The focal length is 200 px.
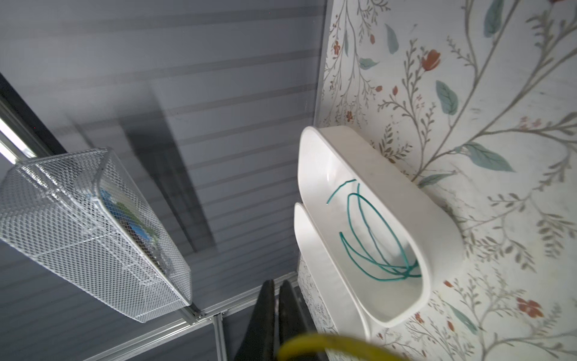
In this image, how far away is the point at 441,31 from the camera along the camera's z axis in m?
0.167

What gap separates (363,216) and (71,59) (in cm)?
44.7

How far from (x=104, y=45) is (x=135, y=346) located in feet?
3.252

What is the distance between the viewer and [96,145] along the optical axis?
324 millimetres

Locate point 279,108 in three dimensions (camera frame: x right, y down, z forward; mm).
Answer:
(3, -126, 403)

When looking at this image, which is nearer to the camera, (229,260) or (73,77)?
(73,77)

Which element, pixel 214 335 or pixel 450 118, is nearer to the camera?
pixel 450 118

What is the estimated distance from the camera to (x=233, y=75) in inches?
13.13

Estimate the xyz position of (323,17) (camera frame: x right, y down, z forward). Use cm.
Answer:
(7.4, -24.1, 32.9)

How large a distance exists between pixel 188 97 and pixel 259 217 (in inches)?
14.67

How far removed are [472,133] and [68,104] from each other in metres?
0.466

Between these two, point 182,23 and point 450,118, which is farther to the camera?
point 182,23

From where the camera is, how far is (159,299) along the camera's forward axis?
1.398 feet

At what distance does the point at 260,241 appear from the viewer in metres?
0.685

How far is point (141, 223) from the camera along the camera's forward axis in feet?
1.095

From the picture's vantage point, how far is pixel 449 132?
0.591ft

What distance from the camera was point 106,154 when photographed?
0.925 feet

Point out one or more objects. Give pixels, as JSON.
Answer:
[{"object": "yellow cable", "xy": [328, 344]}, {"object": "green cable", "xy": [368, 238]}]
